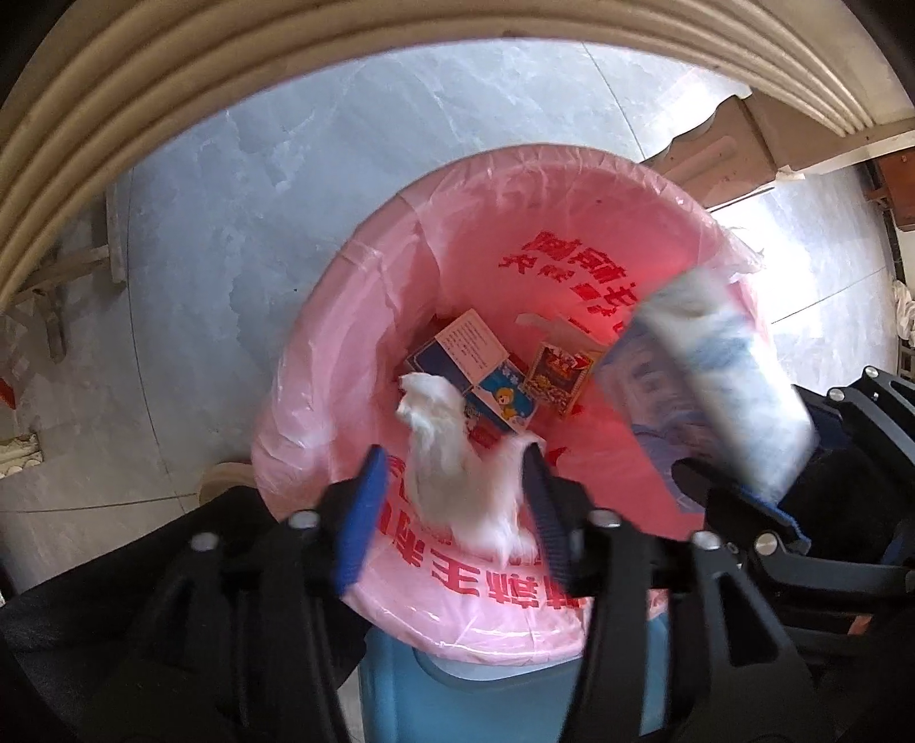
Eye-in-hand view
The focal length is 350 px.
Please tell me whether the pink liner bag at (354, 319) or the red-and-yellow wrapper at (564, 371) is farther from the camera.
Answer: Looks like the red-and-yellow wrapper.
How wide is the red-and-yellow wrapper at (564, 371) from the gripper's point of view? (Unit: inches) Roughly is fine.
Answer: Close to 2in.
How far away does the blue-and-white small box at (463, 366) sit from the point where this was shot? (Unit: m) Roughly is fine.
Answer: I'd say 0.33m.
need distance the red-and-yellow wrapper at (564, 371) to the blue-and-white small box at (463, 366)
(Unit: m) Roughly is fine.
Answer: Straight line: 0.10m.
